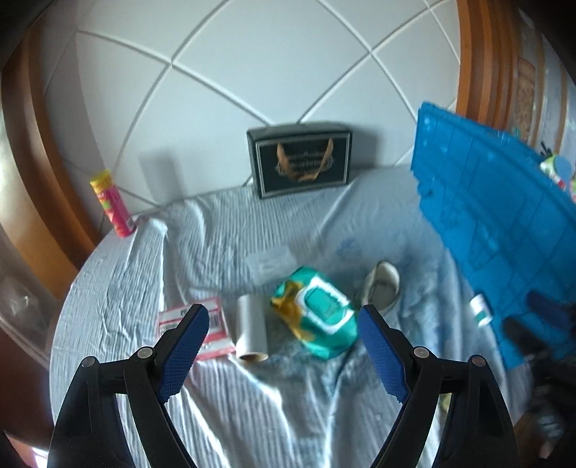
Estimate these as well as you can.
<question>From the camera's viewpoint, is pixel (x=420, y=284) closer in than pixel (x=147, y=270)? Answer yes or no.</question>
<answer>yes</answer>
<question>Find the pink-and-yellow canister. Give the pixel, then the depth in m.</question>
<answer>(x=112, y=203), 0.471 m</answer>
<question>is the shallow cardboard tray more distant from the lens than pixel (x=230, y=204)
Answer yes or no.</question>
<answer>This photo doesn't show any shallow cardboard tray.</answer>
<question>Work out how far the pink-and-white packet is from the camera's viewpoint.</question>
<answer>~0.296 m</answer>
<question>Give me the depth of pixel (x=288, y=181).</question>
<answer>~0.595 m</answer>
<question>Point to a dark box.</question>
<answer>(x=300, y=161)</answer>
